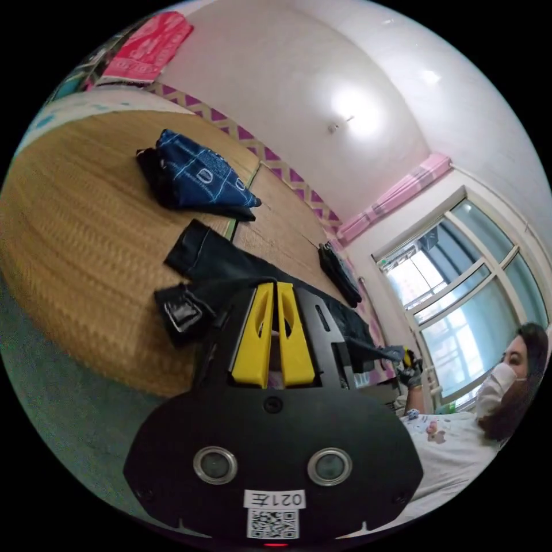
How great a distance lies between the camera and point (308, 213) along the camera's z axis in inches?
63.21

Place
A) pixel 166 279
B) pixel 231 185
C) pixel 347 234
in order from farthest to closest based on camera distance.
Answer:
pixel 347 234, pixel 231 185, pixel 166 279

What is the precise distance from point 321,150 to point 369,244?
52.63 inches

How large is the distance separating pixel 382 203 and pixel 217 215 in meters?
2.204

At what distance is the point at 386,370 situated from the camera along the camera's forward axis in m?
0.921

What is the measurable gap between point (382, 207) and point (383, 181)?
15.82 inches

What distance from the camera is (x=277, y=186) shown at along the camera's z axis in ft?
4.466

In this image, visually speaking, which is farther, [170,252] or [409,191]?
[409,191]

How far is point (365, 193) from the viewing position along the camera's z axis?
6.170 ft

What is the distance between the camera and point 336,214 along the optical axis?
7.204 ft

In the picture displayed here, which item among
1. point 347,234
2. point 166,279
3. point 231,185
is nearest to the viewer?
point 166,279

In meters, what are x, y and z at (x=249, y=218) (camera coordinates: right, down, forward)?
(-0.106, -0.229, 0.562)

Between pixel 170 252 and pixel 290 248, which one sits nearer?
pixel 170 252

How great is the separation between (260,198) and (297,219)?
387 millimetres

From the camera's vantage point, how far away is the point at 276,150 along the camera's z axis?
5.090ft

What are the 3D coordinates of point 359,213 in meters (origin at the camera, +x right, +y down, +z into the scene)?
(1.193, -1.017, 2.114)

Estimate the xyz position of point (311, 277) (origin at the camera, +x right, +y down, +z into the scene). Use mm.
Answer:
(157, -19, 759)

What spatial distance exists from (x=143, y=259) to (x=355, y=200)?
246.6 centimetres

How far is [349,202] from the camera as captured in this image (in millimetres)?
2015

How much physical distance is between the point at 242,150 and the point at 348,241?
178.4 cm

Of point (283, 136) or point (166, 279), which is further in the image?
point (283, 136)

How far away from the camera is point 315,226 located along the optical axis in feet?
4.963

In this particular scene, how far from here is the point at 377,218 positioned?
6.188 ft
